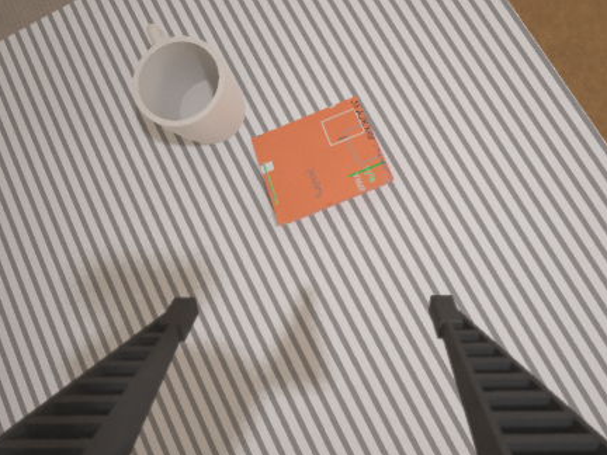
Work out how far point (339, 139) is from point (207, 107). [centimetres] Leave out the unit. 12
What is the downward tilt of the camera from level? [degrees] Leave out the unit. 80
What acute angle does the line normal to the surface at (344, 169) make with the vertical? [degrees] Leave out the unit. 10
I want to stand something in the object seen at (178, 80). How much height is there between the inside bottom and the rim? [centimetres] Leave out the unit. 6
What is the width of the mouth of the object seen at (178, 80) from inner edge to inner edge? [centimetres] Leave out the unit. 7
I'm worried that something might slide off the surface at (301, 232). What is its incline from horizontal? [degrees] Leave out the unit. 0
